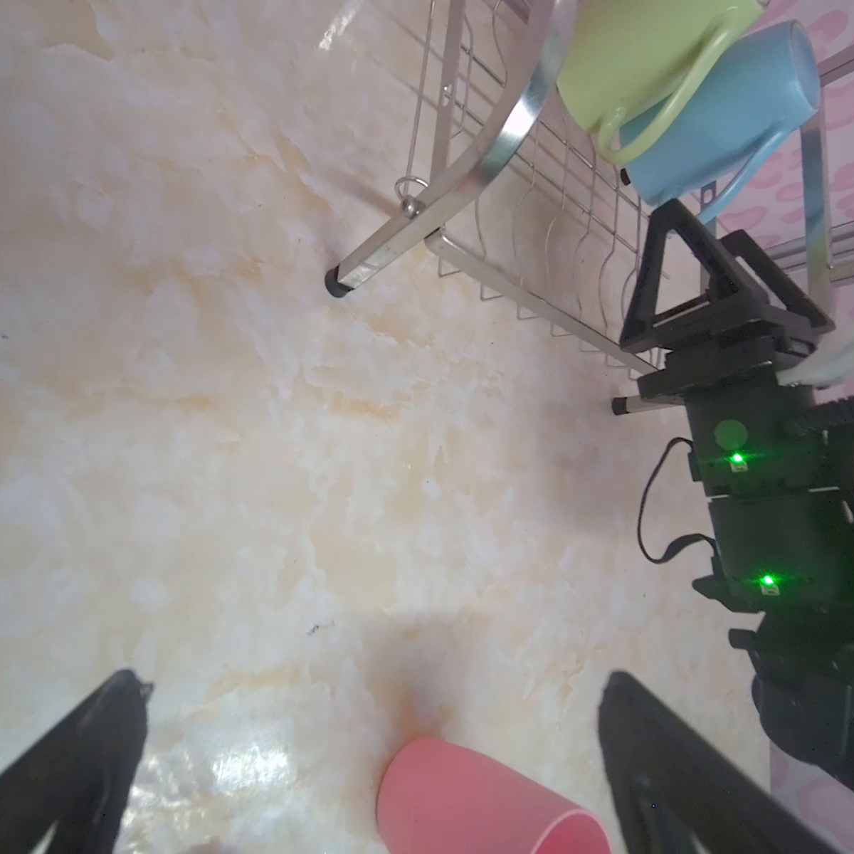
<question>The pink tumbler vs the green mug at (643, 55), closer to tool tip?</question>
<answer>The pink tumbler.</answer>
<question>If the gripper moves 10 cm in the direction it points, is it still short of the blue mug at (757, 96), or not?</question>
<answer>Yes.</answer>
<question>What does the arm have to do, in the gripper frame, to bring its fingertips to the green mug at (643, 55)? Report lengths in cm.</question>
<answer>Right by 17.8 cm / up by 14.9 cm / forward by 30.0 cm.</answer>
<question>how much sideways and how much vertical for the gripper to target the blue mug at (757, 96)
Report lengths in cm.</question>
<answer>Right by 26.5 cm / up by 12.9 cm.</answer>
